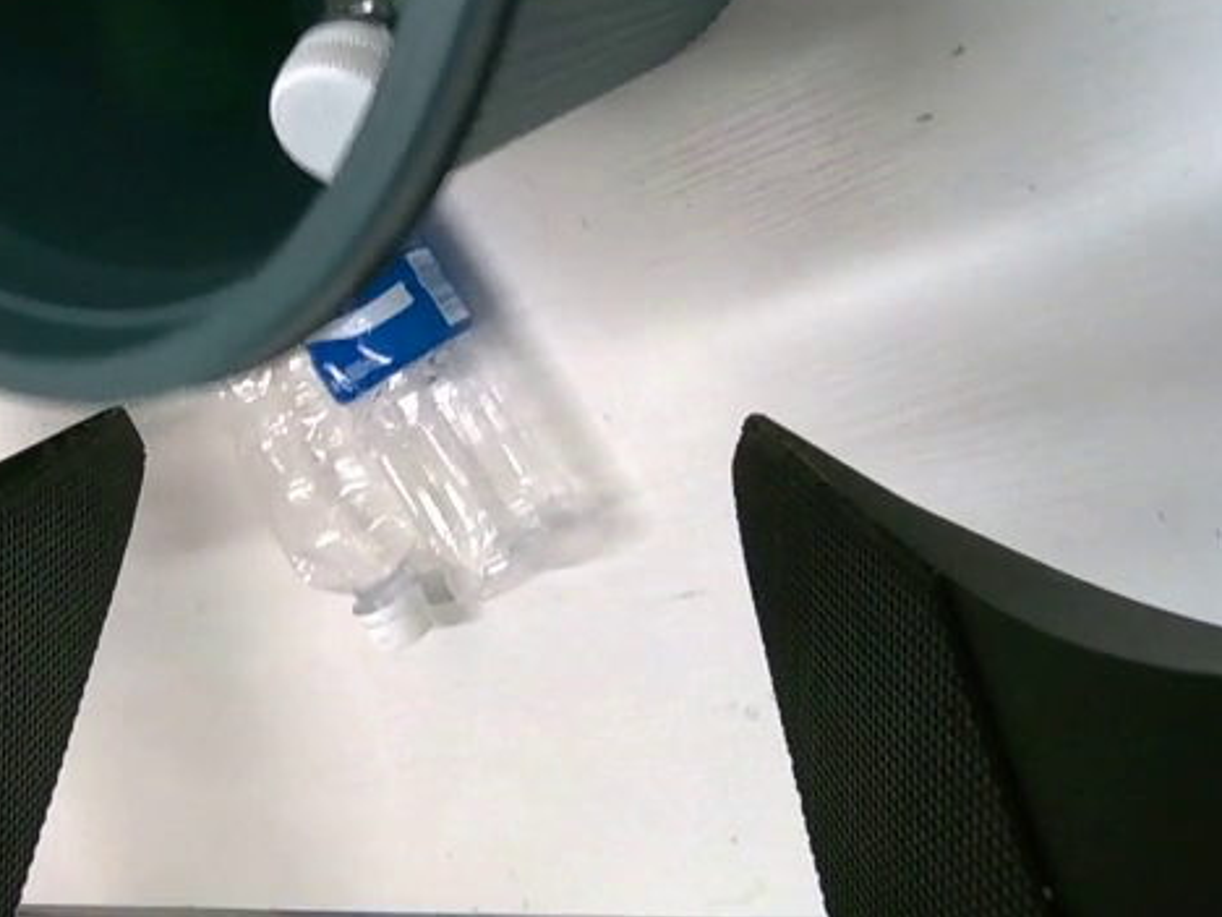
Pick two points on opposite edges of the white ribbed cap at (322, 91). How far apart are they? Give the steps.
True size ~ 2.7 cm
Endpoints: (292, 161), (354, 22)
Size in pixels = sqrt((354 - 292)**2 + (161 - 22)**2) = 152 px
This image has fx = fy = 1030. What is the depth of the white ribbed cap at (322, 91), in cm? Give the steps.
Depth = focal length * true size / size in pixels = 1030 * 2.7 / 152 = 18.3 cm
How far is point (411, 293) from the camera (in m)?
0.393
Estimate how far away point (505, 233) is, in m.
0.414
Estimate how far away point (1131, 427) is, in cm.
32.0
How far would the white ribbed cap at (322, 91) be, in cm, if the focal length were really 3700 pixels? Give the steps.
Depth = focal length * true size / size in pixels = 3700 * 2.7 / 152 = 65.7 cm
